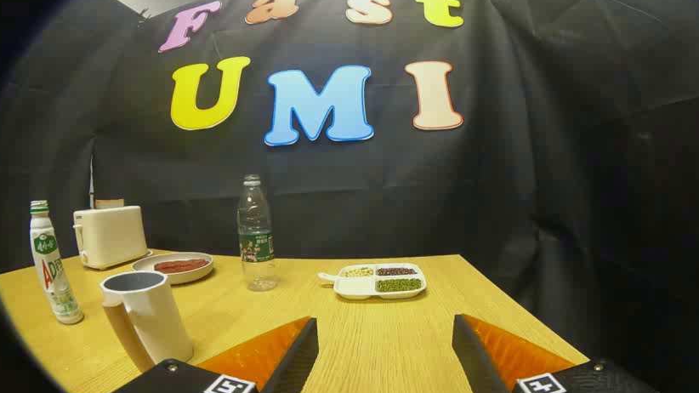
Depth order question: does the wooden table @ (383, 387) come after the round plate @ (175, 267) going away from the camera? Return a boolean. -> false
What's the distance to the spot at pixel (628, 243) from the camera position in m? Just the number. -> 0.399
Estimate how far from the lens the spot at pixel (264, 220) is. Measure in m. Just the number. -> 0.485
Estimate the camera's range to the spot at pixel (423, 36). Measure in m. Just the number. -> 0.882
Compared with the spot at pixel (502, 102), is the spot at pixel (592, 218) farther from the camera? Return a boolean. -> false
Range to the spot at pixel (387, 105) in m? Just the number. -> 0.874
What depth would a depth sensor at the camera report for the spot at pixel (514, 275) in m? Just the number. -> 0.759
